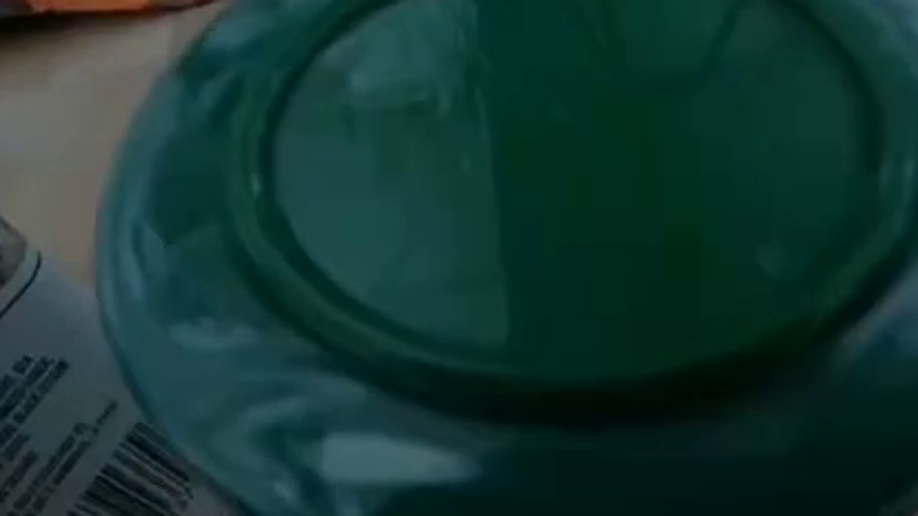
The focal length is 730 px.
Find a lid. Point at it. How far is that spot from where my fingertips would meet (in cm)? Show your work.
Where the fingertips would meet: pixel (561, 485), depth ~ 10.9 cm
Lid: pixel (583, 159), depth ~ 6.1 cm
Forward = object depth - fingertip depth = 6.1 - 10.9 = -4.8 cm
Right of the fingertips ~ -0.3 cm
Down from the fingertips ~ -3.6 cm
Straight-line distance = sqrt(forward**2 + right**2 + down**2) = sqrt((-4.8)**2 + (-0.3)**2 + (-3.6)**2) = 6.0 cm
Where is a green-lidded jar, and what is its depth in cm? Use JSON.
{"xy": [592, 236], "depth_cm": 5.8}
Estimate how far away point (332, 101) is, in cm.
6.5
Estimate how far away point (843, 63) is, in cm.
6.2
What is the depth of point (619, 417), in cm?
5.3
